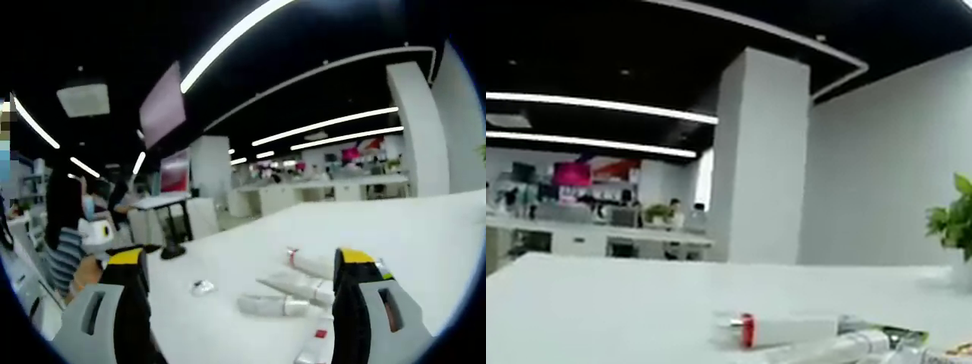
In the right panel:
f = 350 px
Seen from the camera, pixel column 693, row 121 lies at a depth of 537.9 centimeters.
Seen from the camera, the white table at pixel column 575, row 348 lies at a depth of 32.7 centimeters.
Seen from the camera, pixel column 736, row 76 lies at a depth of 338.6 centimeters.
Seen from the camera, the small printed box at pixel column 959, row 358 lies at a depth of 28.3 centimeters.
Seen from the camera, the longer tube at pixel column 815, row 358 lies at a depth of 32.7 centimeters.
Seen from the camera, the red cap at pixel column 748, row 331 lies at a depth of 39.8 centimeters.
